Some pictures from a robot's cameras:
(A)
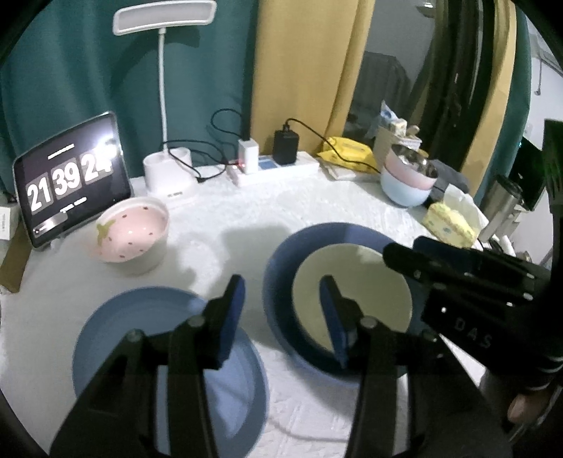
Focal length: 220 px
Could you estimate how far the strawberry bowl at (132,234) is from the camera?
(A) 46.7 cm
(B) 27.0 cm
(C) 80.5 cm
(B) 27.0 cm
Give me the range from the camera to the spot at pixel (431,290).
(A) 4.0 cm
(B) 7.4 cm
(B) 7.4 cm
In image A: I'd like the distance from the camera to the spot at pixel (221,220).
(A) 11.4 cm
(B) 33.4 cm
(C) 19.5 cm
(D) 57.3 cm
(B) 33.4 cm
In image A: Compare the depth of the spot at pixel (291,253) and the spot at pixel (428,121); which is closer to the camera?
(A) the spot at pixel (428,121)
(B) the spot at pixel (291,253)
(B) the spot at pixel (291,253)
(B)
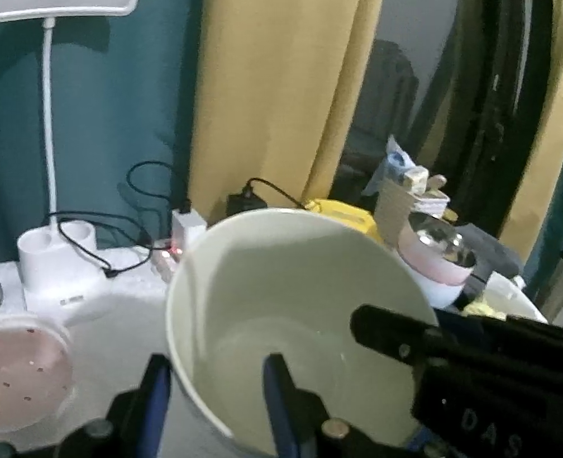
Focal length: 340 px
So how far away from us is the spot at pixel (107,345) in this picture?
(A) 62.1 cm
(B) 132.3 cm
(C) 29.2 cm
(C) 29.2 cm
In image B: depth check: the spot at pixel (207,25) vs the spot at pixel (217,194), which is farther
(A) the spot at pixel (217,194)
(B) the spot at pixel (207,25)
(A) the spot at pixel (217,194)
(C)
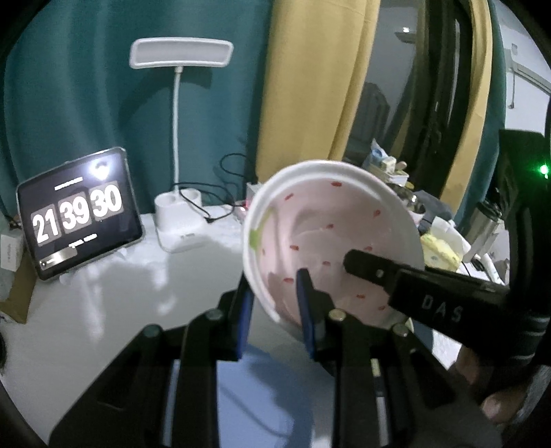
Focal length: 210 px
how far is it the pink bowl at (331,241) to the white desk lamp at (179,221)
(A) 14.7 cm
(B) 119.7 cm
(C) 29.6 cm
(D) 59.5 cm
(C) 29.6 cm
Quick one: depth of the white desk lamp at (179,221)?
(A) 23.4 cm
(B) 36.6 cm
(B) 36.6 cm
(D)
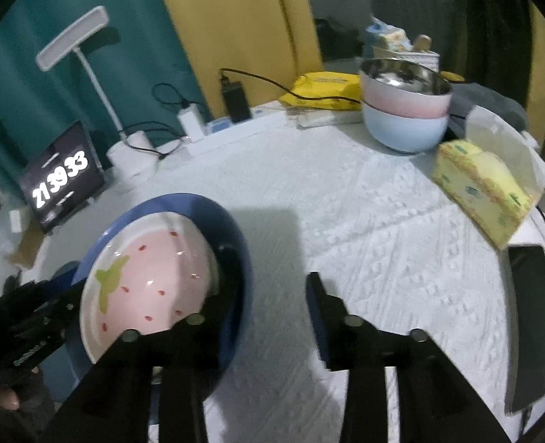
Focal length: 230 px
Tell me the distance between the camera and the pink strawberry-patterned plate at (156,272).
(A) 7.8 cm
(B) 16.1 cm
(B) 16.1 cm
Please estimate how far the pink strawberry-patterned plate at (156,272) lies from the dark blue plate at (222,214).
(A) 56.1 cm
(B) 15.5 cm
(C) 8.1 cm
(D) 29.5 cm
(C) 8.1 cm
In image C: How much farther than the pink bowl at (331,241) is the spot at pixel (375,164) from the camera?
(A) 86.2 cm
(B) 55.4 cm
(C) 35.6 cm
(C) 35.6 cm
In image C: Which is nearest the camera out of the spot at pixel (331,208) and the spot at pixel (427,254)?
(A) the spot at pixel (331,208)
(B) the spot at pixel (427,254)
(A) the spot at pixel (331,208)
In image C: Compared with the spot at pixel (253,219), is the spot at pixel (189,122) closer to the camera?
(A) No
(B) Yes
(A) No
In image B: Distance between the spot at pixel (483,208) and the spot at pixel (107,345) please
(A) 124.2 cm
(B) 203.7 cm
(A) 124.2 cm
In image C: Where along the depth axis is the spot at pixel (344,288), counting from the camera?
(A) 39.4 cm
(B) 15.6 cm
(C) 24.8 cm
(B) 15.6 cm
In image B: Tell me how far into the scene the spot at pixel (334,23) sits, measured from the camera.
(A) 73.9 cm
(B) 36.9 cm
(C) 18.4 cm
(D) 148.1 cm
(B) 36.9 cm
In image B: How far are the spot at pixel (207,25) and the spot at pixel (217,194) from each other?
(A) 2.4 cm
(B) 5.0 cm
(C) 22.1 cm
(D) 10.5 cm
(C) 22.1 cm
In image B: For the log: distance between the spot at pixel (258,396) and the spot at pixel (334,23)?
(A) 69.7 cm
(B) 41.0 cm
(B) 41.0 cm
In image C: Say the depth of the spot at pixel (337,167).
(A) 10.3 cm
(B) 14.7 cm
(B) 14.7 cm
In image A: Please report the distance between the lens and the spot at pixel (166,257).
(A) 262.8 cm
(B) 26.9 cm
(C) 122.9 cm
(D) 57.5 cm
(B) 26.9 cm
